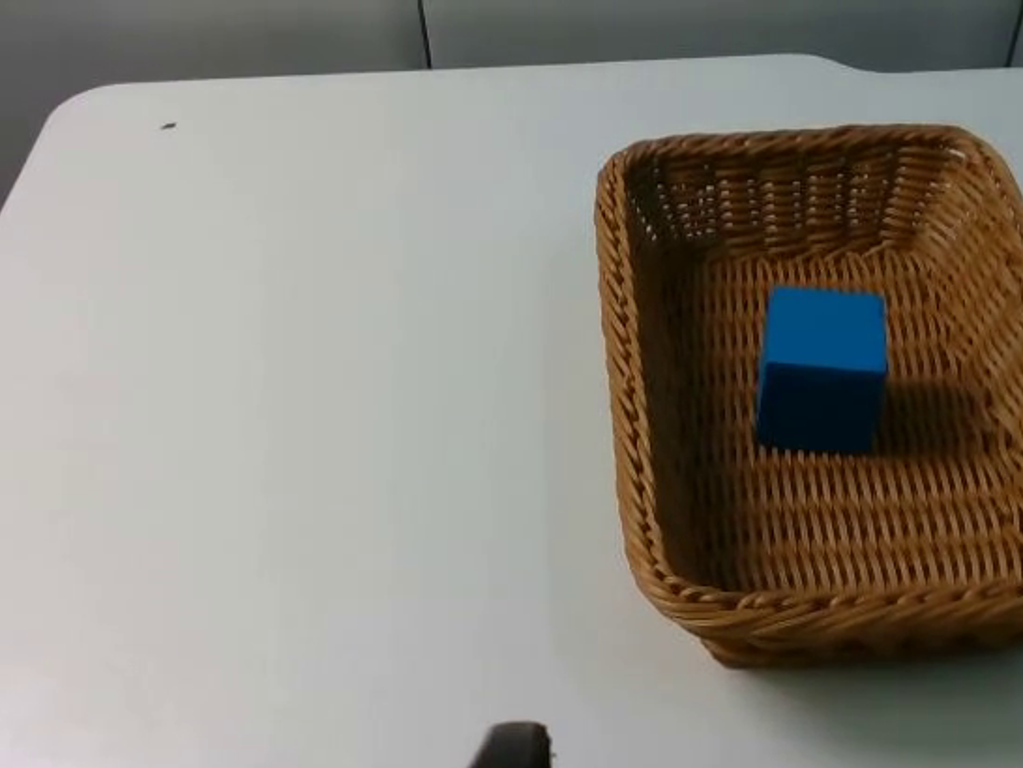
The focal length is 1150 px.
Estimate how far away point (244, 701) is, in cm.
45.3
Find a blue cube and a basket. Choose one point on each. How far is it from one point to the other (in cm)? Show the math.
Blue cube: pixel (821, 368), depth ≈ 47.7 cm
Basket: pixel (626, 431), depth ≈ 45.4 cm
Difference in the image plane ≈ 8.6 cm
Depth difference = 47.7 − 45.4 = 2.3 cm
Distance = √(difference in the image plane² + depth difference²) = √(8.6² + 2.3²) = 8.9 cm
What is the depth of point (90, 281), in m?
0.63
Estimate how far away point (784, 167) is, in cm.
58.7
